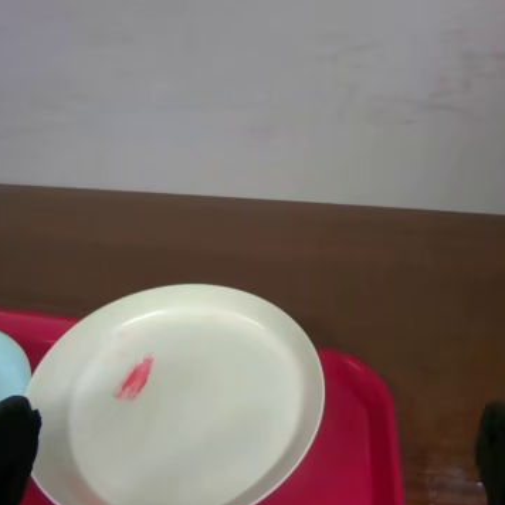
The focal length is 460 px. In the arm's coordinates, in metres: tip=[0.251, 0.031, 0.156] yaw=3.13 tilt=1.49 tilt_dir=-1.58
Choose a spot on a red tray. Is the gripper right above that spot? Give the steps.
Red tray: pixel (348, 480)
Going straight down, the gripper lands: below the picture
Error right in the picture ≈ 0.055 m
Error up in the picture ≈ 0.107 m
Picture right, in the arm's axes = (cos(yaw), sin(yaw)) = (cos(3.13), sin(3.13)) = (-1.000, 0.012)
Picture up, in the arm's axes = (-sin(yaw), cos(yaw)) = (-0.012, -1.000)
Move = error right × picture right + error up × picture up = 0.055 × (-1.000, 0.012) + 0.107 × (-0.012, -1.000) = (-0.056, -0.106) m
Target = tip + move = (0.251, 0.031) + (-0.056, -0.106) = (0.195, -0.075) m
Distance to move = √((-0.056)² + (-0.106)²) = 0.120 m
Lined up (within 0.02 m)? 0.120 ≥ 0.02, so no
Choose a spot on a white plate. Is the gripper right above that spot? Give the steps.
White plate: pixel (178, 383)
Going straight down, the gripper lands: below the picture
Error right in the picture ≈ -0.053 m
Error up in the picture ≈ 0.162 m
Picture right, in the arm's axes = (cos(yaw), sin(yaw)) = (cos(3.13), sin(3.13)) = (-1.000, 0.012)
Picture up, in the arm's axes = (-sin(yaw), cos(yaw)) = (-0.012, -1.000)
Move = error right × picture right + error up × picture up = -0.053 × (-1.000, 0.012) + 0.162 × (-0.012, -1.000) = (0.051, -0.163) m
Target = tip + move = (0.251, 0.031) + (0.051, -0.163) = (0.302, -0.132) m
Distance to move = √(0.051² + (-0.163)²) = 0.171 m
Lined up (within 0.02 m)? 0.171 ≥ 0.02, so no
